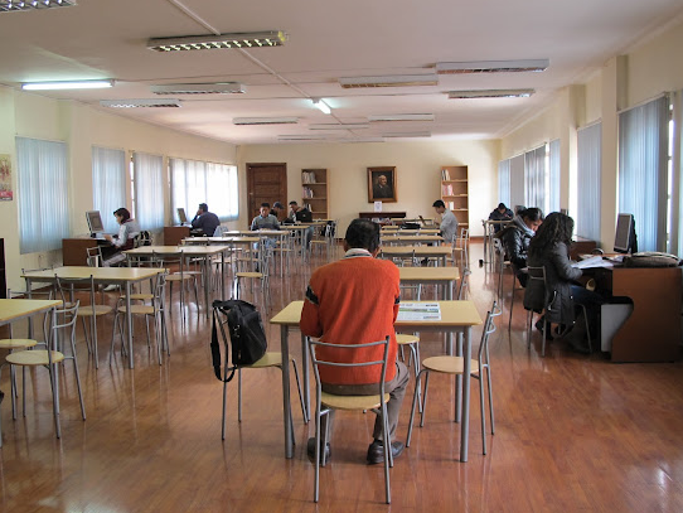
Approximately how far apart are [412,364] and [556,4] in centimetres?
302

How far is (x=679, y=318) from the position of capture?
17.3ft

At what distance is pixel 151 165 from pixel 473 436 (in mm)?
10630

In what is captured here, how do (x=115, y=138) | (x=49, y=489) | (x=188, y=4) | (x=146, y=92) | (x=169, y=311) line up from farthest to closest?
(x=115, y=138) > (x=146, y=92) > (x=169, y=311) > (x=188, y=4) > (x=49, y=489)

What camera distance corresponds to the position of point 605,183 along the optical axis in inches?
297

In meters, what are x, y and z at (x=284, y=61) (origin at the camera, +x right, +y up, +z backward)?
(-0.63, 2.13, -7.22)

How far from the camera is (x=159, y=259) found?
25.7ft

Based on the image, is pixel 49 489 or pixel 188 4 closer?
pixel 49 489

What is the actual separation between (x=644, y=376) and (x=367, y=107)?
7.31 m

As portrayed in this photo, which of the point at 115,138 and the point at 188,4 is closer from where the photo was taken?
the point at 188,4

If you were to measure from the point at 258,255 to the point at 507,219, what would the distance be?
515 cm

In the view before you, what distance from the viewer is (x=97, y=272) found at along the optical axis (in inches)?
224

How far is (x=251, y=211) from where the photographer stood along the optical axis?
1877 cm

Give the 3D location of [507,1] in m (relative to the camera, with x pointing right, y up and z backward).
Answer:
(1.27, 1.95, -5.08)

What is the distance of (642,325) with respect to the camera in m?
5.31

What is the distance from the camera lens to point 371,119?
40.9ft

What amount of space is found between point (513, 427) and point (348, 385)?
137 cm

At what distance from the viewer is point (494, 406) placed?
4269 mm

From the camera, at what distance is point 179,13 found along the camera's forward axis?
5238 mm

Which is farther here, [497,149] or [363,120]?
[497,149]

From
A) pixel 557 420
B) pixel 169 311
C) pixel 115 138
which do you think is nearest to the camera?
pixel 557 420

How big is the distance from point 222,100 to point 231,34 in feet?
13.5

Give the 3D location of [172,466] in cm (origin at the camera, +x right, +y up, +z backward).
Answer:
(-87, -108, -338)
